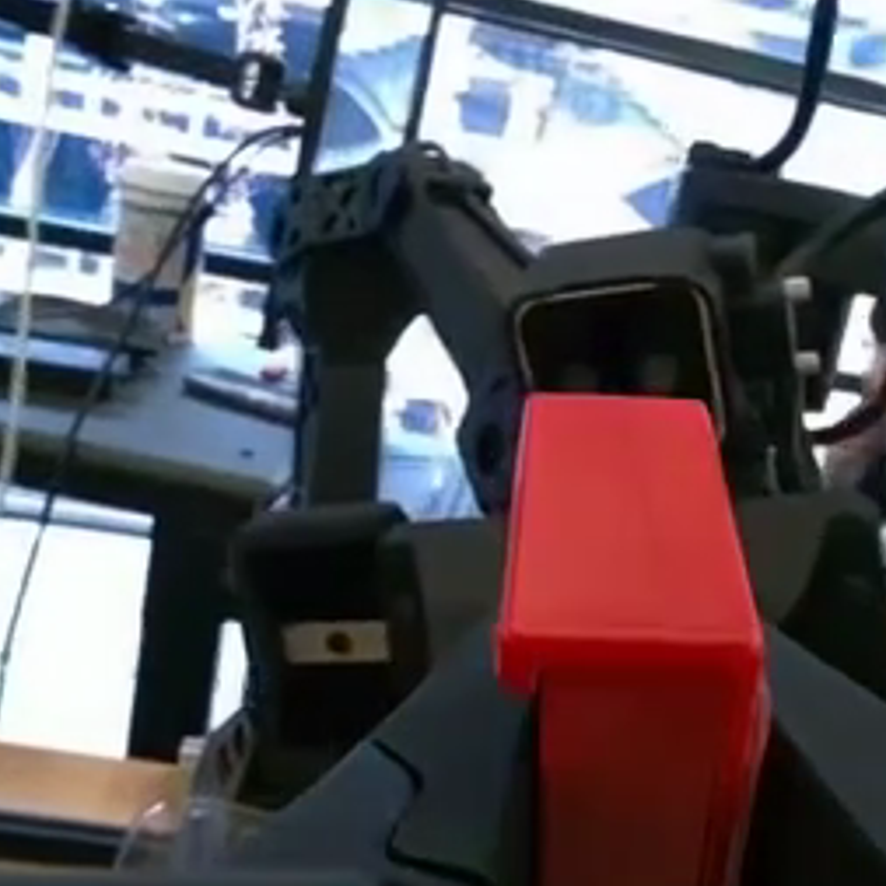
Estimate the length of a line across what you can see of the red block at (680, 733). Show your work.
True span ≈ 1.6 cm
Endpoints: (541, 733), (765, 733)
Span in the image = 765 - 541 = 224 px
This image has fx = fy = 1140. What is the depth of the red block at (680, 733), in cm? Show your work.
Distance from the camera = focal length * true span / span in the image = 1140 * 1.6 / 224 = 8.1 cm
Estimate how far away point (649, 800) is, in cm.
8.0
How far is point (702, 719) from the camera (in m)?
0.078
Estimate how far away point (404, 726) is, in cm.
7.7
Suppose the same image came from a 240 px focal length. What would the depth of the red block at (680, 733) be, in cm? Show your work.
Distance from the camera = focal length * true span / span in the image = 240 * 1.6 / 224 = 1.7 cm
